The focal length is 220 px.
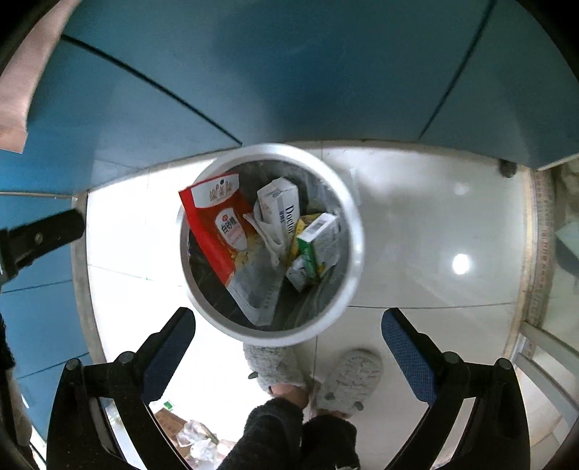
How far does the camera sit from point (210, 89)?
0.721 ft

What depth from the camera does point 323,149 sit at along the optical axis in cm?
43.4

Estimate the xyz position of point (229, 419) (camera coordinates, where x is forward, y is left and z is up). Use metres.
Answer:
(0.516, 0.192, -0.583)

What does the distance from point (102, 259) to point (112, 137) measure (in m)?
0.628

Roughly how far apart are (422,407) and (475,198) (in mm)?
535

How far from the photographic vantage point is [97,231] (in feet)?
2.204

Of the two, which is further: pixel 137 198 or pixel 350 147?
pixel 137 198

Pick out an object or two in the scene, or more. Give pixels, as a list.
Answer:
- wall panels [289,71]

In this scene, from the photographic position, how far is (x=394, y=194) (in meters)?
0.409

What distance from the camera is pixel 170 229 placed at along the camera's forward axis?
55.7 centimetres

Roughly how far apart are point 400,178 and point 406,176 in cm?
1.4

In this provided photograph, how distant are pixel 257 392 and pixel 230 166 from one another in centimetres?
55.3

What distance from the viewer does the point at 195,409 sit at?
54.7cm

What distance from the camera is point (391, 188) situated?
16.15 inches

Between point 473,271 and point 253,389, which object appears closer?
point 473,271

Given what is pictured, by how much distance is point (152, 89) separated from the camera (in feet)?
0.624

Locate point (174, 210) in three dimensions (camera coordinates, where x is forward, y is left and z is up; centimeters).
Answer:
(55.2, 31.3, 6.9)

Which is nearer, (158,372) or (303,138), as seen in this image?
(158,372)
